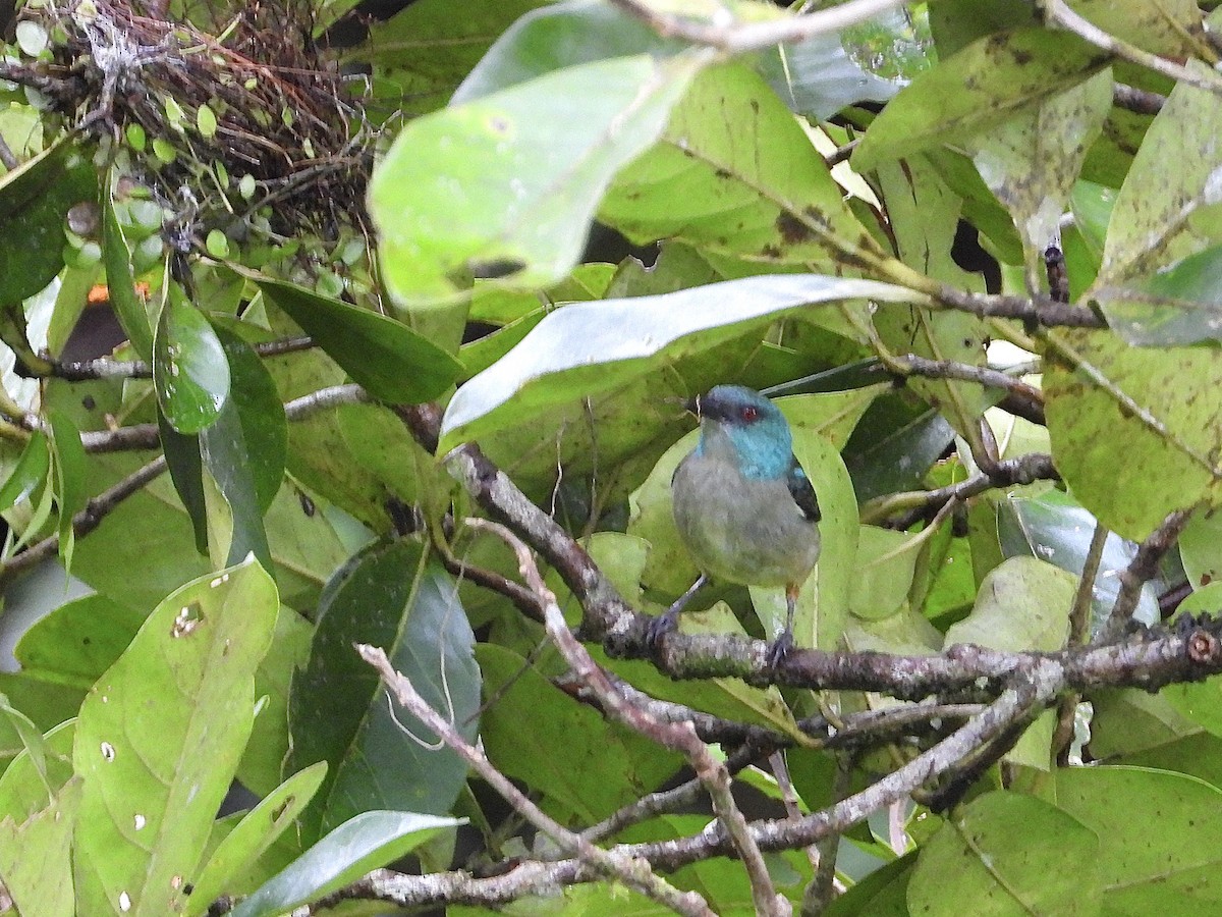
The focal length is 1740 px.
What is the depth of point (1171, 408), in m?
0.482
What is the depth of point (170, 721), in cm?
44.9
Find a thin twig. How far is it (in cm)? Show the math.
Pixel: (1076, 641)
Edges: (1059, 765), (1096, 521)
Apparent size = √((1096 − 1059)² + (765 − 521)²) = 247 px
True size ≈ 7.6 cm
Distance = focal length × true size / apparent size = 1740 × 7.6 / 247 = 53.5 cm
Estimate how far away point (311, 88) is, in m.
0.556
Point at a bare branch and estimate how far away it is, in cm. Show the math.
Pixel: (1144, 570)
Edges: (1105, 634), (1179, 509)
Apparent size = √((1179 − 1105)² + (634 − 509)²) = 145 px
True size ≈ 4.2 cm
Distance = focal length × true size / apparent size = 1740 × 4.2 / 145 = 50.4 cm
